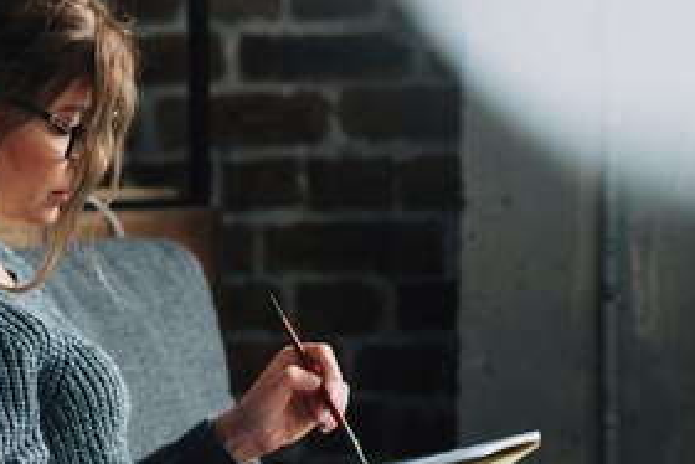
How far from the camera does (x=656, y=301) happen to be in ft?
10.8

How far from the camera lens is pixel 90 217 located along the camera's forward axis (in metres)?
3.23

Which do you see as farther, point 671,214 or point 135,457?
point 671,214

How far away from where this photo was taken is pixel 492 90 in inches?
134

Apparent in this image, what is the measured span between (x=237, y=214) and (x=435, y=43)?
0.41 metres

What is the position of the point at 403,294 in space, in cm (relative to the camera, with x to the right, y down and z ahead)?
(8, 9, 364)

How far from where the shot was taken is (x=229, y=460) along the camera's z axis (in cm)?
245

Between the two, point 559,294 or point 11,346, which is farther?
point 559,294

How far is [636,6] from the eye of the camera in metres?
3.32

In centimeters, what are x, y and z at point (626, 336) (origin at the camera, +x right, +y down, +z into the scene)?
(38, 14, 333)

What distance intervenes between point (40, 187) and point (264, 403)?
13.4 inches

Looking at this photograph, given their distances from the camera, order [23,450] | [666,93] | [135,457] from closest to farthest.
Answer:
[23,450] → [135,457] → [666,93]

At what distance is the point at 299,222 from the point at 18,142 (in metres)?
1.48

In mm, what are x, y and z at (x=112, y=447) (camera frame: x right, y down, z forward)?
(-216, 198, 2252)

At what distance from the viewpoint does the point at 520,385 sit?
3.40 metres

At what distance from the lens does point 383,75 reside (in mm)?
3655

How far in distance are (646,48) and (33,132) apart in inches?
50.6

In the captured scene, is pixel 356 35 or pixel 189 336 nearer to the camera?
pixel 189 336

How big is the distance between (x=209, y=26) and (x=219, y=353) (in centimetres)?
88

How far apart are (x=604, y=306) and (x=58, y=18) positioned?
1301 mm

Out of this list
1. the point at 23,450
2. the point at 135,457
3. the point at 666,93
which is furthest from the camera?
the point at 666,93

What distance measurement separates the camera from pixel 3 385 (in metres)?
2.12

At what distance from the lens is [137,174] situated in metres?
3.78
